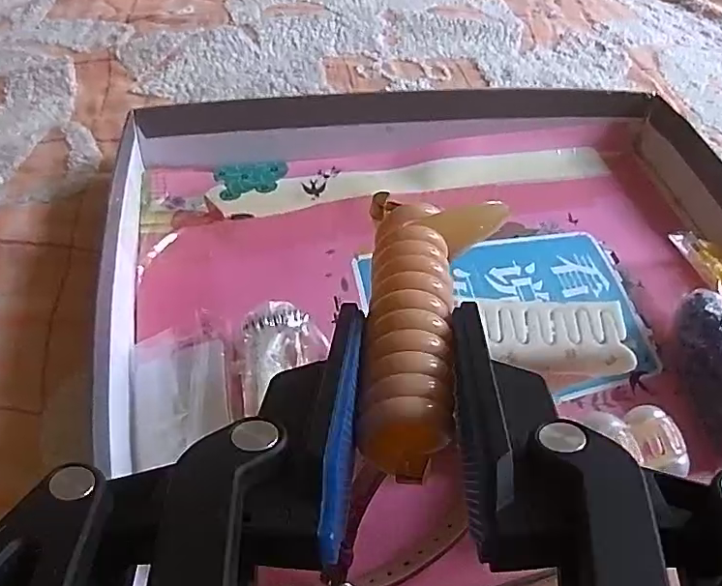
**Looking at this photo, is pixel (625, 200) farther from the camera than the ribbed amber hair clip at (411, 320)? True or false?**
True.

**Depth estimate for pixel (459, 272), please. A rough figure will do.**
Approx. 262 millimeters.

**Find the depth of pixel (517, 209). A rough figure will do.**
Approx. 295 millimeters.

